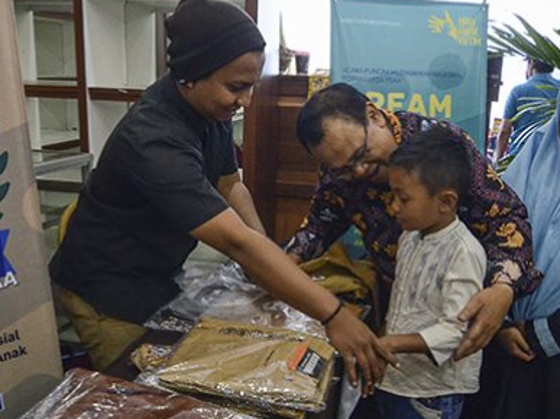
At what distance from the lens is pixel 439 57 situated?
307 centimetres

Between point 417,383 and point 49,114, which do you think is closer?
point 417,383

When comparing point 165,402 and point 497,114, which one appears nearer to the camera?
point 165,402

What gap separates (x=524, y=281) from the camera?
1.42m

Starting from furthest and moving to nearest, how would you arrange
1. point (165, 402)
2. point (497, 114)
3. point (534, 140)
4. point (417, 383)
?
1. point (497, 114)
2. point (534, 140)
3. point (417, 383)
4. point (165, 402)

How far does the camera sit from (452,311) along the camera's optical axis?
126 cm

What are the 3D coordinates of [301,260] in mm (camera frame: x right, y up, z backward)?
(58, -145, -1704)

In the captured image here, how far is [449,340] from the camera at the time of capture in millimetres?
1228

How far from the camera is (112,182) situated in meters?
1.43

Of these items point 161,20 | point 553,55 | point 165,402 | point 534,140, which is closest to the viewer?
point 165,402

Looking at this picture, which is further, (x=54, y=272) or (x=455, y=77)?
(x=455, y=77)

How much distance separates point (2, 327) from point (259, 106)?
5.09 ft

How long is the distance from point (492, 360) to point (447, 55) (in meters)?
1.86

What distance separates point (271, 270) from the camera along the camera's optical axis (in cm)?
119

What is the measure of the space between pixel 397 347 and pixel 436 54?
7.16 ft

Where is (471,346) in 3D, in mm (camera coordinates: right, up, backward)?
(386, -280, -1258)

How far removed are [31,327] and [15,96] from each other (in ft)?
1.83

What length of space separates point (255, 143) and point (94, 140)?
27.7 inches

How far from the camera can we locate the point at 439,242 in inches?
52.6

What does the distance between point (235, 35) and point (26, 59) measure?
1994mm

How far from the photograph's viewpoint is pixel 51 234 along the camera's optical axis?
2693mm

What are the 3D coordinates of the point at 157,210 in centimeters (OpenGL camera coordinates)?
(-29, 0, -141)

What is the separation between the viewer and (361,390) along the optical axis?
47.8 inches
